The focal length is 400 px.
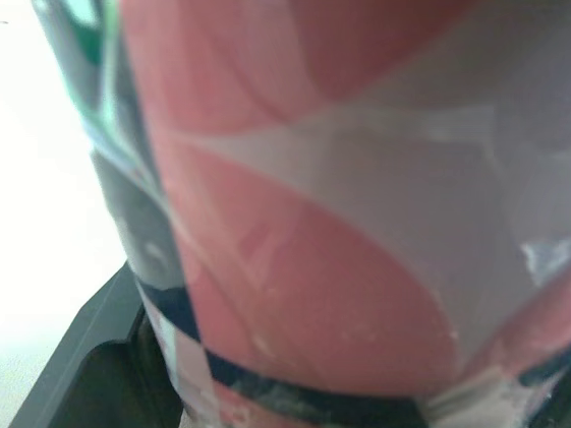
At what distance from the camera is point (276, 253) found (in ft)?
0.16

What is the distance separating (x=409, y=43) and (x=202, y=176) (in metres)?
0.03

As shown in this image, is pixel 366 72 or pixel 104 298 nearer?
pixel 366 72

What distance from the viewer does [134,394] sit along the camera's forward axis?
6.3 centimetres

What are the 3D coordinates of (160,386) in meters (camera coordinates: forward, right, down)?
(0.066, -0.020, 0.028)

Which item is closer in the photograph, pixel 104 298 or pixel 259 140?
pixel 259 140

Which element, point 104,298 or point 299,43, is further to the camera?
point 104,298

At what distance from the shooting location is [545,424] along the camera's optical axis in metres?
0.06

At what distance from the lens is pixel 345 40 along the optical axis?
1.42 inches

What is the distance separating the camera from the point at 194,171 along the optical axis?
46mm

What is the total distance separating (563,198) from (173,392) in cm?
6.5

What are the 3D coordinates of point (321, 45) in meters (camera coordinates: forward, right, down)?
(0.037, 0.003, -0.016)

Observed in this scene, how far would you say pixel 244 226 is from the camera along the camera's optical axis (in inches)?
1.85

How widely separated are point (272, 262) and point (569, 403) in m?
0.05

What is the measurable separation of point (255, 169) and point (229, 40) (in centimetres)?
1.3

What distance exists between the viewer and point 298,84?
3.8 centimetres

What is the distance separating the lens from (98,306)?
64 millimetres

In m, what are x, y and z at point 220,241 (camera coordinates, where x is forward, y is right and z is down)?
(0.049, -0.008, 0.003)

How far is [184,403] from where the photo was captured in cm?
6.5
